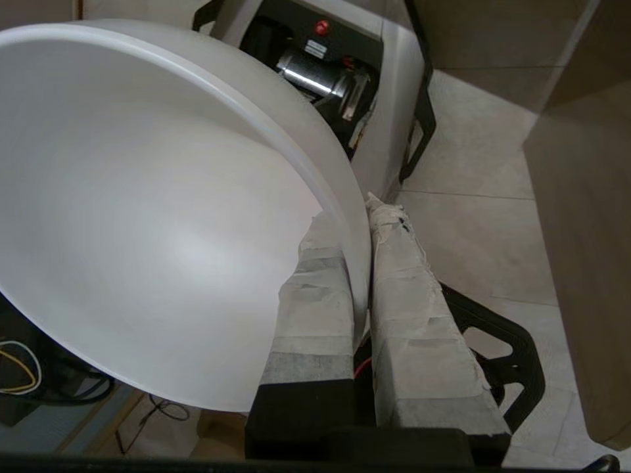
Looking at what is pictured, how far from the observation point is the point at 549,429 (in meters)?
1.50

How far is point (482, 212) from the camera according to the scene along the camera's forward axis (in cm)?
119.6

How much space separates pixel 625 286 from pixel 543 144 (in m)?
0.56

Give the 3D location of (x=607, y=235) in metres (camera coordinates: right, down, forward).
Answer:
(0.321, -0.001, 0.458)

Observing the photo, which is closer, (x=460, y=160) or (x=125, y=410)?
(x=460, y=160)

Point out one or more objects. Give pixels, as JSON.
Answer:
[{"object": "dish", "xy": [117, 209]}]

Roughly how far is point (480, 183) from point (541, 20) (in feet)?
1.34

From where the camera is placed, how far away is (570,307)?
1.575 feet

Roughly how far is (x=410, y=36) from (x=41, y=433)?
2205 mm

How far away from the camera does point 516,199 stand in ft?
3.78

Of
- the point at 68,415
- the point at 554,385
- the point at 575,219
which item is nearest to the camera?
the point at 575,219

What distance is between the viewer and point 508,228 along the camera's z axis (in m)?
1.20

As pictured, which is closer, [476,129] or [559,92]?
[559,92]

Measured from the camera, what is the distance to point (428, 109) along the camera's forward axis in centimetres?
90.8

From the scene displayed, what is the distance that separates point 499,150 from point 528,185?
0.13 metres

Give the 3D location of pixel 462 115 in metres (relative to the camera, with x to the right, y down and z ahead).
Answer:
(0.379, -0.312, 1.091)

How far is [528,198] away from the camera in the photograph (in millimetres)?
1136

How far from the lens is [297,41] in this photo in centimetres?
89.4
